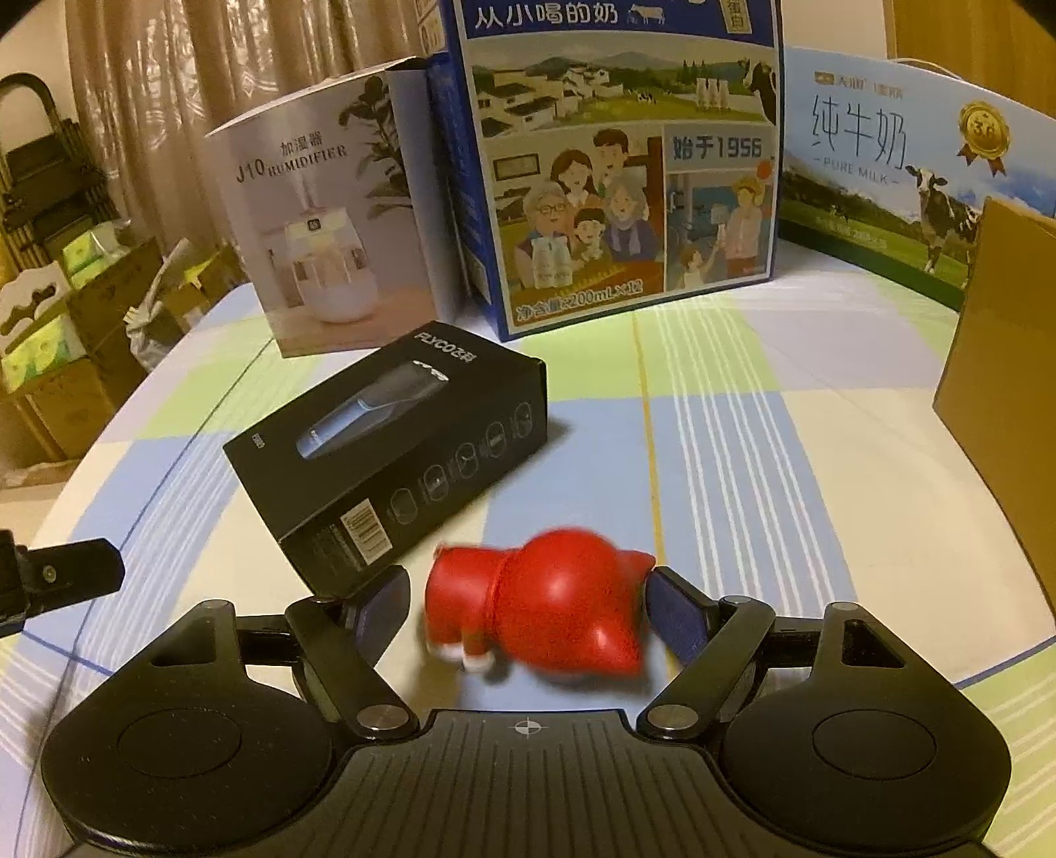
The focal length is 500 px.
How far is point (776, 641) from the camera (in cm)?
8.2
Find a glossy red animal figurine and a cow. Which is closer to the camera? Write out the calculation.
Glossy red animal figurine: at (559, 603), depth ~ 12.9 cm
Cow: at (760, 78), depth ~ 22.7 cm
Depths: 12.9 < 22.7
Answer: glossy red animal figurine
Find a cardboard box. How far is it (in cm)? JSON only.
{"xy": [383, 451], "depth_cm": 17.8}
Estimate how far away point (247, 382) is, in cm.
32.4
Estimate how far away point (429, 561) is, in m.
0.194
